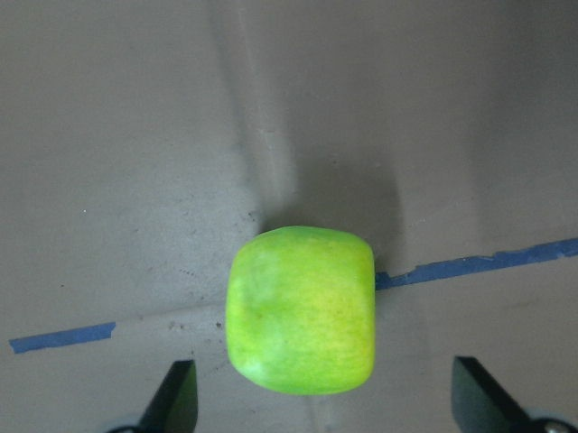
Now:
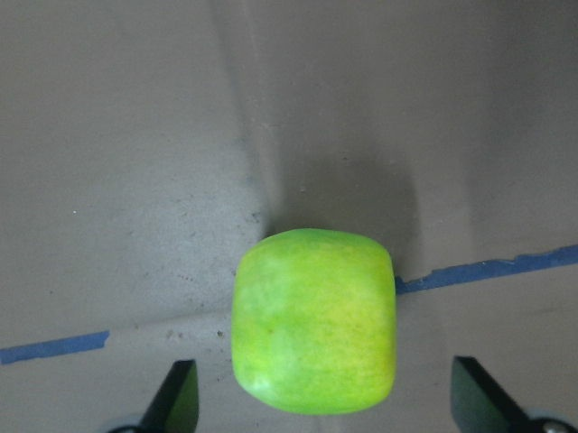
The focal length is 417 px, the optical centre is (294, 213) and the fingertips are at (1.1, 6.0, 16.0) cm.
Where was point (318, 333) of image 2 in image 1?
[302, 318]
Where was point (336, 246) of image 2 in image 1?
[321, 241]
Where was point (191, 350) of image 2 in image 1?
[191, 340]
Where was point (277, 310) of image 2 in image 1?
[266, 298]
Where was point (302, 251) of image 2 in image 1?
[290, 245]
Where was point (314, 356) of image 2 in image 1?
[299, 339]
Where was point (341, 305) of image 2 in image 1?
[323, 293]
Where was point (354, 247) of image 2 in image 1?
[337, 242]
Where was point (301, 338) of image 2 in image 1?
[287, 323]
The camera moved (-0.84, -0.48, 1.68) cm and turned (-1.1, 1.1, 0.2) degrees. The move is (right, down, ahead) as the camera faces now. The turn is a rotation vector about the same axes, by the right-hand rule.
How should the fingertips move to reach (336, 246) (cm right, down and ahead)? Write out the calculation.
In image 1: (321, 241)
Lens distortion: small
Corrected for the turn = (321, 241) rotated by (1.1, -1.1, -0.2) degrees = (313, 233)
Parallax in x = 313 − 336 = -23 px
Pixels from centre = 313 − 294 = 19 px
Depth = (focal length × move right − pixels from centre × move ahead) ÷ parallax = (417 × (-0.84) − 19 × 1.68) ÷ (-23) = (-350.28 − 31.92) ÷ (-23) = -382.2 ÷ (-23) = 16.6 cm
Right of the camera = (x − centre x) × depth ÷ focal length = (336 − 294) × 16.6 ÷ 417 = 1.7 cm
Down from the camera = (y − centre y) × depth ÷ focal length = (246 − 213) × 16.6 ÷ 417 = 1.3 cm
From the fingertips = (right, down, depth) − fingertips = (1.7, 1.3, 16.6) − (1.1, 6.0, 16.0) = (0.6, -4.7, 0.6) cm
Between the fingers? no
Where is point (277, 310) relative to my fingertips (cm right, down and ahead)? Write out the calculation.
In image 1: (266, 298)
Lens distortion: small
Corrected for the turn = (266, 298) rotated by (1.1, -1.1, -0.2) degrees = (258, 290)
Parallax in y = 290 − 310 = -20 px
Pixels from centre = 290 − 213 = 77 px
Depth = (focal length × move down − pixels from centre × move ahead) ÷ parallax = (417 × (-0.48) − 77 × 1.68) ÷ (-20) = (-200.16 − 129.36) ÷ (-20) = -329.52 ÷ (-20) = 16.5 cm
Right of the camera = (x − centre x) × depth ÷ focal length = (277 − 294) × 16.5 ÷ 417 = -0.7 cm
Down from the camera = (y − centre y) × depth ÷ focal length = (310 − 213) × 16.5 ÷ 417 = 3.8 cm
From the fingertips = (right, down, depth) − fingertips = (-0.7, 3.8, 16.5) − (1.1, 6.0, 16.0) = (-1.8, -2.2, 0.5) cm
Between the fingers? no
